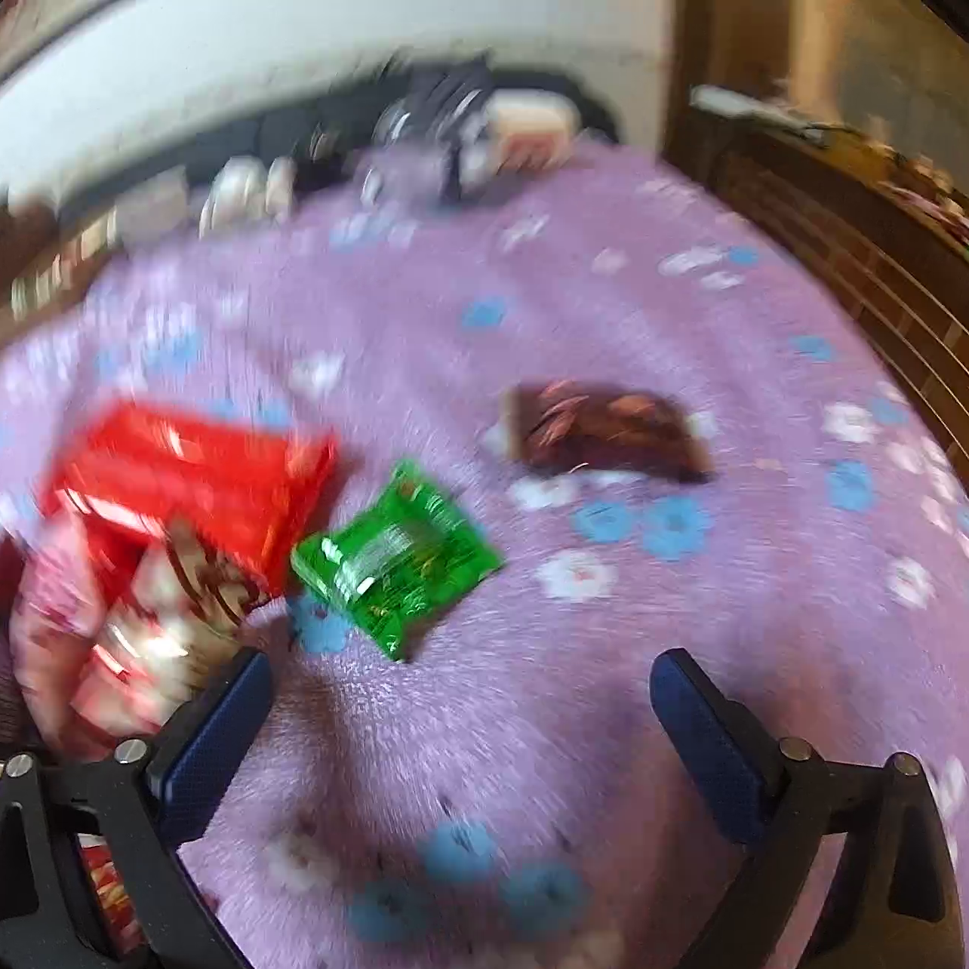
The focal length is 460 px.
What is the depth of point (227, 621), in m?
0.111
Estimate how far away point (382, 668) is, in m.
0.131
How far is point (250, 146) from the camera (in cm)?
34.5
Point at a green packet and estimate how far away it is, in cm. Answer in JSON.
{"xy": [410, 557], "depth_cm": 13.2}
